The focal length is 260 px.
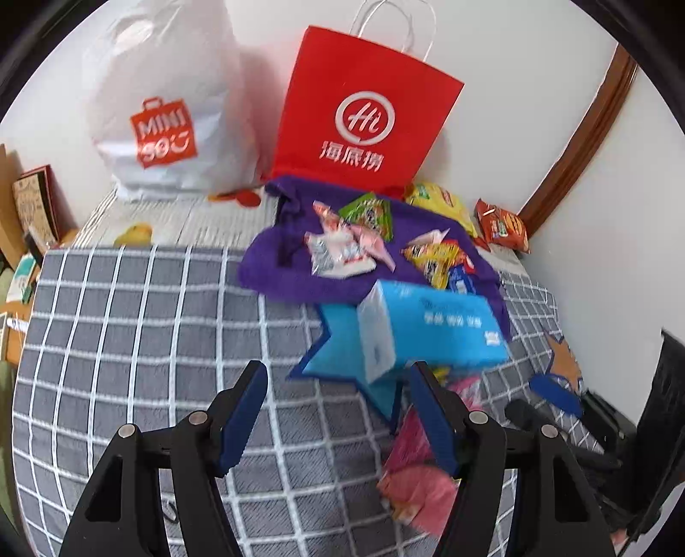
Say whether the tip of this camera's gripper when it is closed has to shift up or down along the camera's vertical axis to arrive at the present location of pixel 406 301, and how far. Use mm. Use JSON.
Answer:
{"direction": "up", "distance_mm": 31}

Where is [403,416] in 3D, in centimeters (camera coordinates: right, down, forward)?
(6.3, 11.4, 22.8)

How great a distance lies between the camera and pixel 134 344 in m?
0.185

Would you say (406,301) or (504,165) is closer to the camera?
(406,301)

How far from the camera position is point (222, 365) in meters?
0.208

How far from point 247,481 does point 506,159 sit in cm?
73.3

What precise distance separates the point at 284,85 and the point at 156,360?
1.389 feet

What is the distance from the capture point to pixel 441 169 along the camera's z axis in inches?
19.54

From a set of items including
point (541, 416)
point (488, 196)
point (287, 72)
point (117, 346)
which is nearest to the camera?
point (541, 416)

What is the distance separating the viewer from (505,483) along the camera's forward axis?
0.199 m

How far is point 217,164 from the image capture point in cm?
29.6

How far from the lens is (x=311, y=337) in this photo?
0.825 ft

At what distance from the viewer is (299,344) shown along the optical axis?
9.60 inches

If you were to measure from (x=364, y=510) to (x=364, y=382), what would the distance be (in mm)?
121

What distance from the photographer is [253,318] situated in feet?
0.800

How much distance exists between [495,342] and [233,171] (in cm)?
40.2

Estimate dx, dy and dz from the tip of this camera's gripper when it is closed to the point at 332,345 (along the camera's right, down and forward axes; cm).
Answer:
(-0.5, 1.3, 12.4)

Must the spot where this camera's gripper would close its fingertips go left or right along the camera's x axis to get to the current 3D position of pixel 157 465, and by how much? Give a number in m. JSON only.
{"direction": "left", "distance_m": 0.058}

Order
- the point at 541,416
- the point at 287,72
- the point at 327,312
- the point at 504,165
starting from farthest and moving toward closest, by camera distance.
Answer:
the point at 504,165 → the point at 287,72 → the point at 327,312 → the point at 541,416

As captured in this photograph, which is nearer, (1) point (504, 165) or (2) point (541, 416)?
(2) point (541, 416)

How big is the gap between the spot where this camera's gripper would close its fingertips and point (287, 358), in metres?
0.113

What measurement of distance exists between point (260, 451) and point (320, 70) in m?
0.414

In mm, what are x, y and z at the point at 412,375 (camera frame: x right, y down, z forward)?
(33, 35, 109)

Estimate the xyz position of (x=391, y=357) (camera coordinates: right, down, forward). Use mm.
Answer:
(44, 49, 208)

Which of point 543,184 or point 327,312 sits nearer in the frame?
point 327,312

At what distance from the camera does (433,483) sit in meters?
0.153

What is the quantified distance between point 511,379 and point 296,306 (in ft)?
0.999
